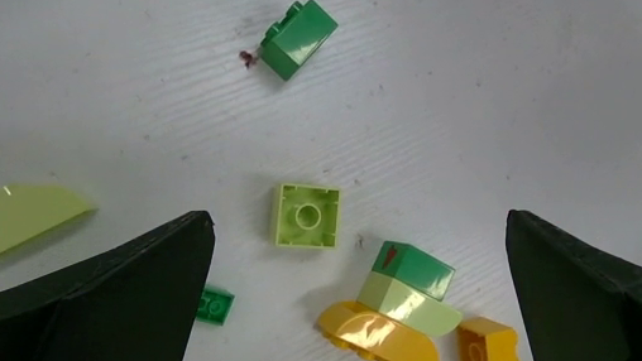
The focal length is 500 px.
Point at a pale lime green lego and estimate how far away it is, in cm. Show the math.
Location: (24, 211)
Edges: (7, 186), (31, 237)
Span in the image = sqrt((31 - 7)^2 + (237 - 186)^2) = 56 px
Real span: about 2.2 cm
Depth = focal length * real span / span in the image = 500 * 2.2 / 56 = 19.6 cm
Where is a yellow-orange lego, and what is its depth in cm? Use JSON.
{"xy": [488, 343], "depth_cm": 27.4}
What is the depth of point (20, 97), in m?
0.224
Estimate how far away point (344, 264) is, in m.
0.276
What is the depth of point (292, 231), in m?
0.253
